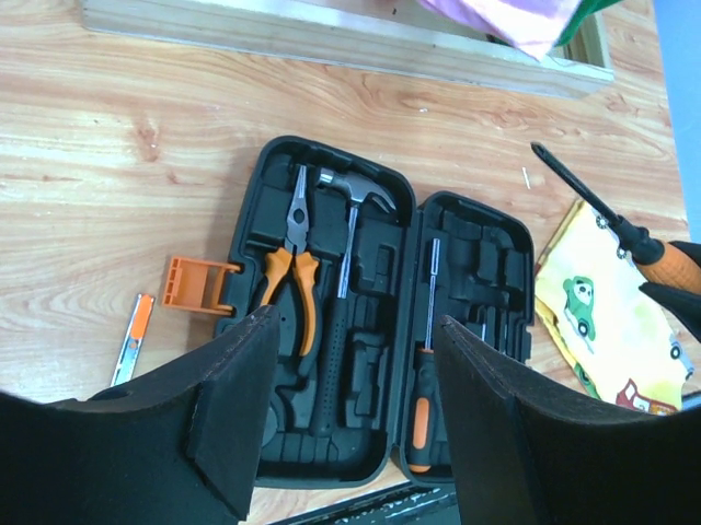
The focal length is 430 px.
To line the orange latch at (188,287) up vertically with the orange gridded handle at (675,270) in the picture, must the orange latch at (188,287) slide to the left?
no
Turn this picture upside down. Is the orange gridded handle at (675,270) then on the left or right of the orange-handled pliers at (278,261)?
left
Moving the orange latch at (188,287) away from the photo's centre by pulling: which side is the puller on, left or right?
left
